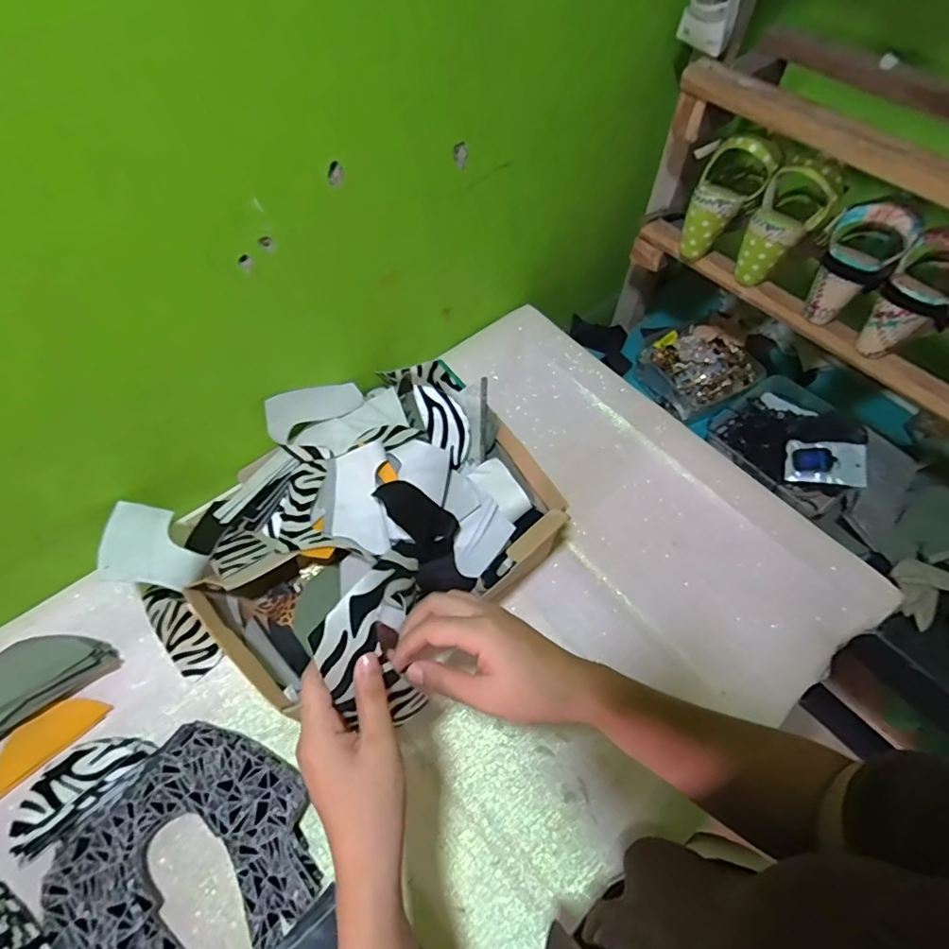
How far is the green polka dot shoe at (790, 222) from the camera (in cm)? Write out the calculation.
Opposite edges: (821, 157), (749, 287)
Physical span across the line of sight ≈ 18.4 cm
Span in the image = √((821 - 749)² + (287 - 157)²) = 149 px
Focal length ≈ 530 px
Distance from the camera = focal length × physical span / span in the image = 530 × 18.4 / 149 = 65.4 cm
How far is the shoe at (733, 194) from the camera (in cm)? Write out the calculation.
Opposite edges: (760, 136), (684, 261)
Physical span across the line of sight ≈ 18.8 cm
Span in the image = √((760 - 684)² + (261 - 136)²) = 146 px
Distance from the camera = focal length × physical span / span in the image = 530 × 18.8 / 146 = 68.2 cm
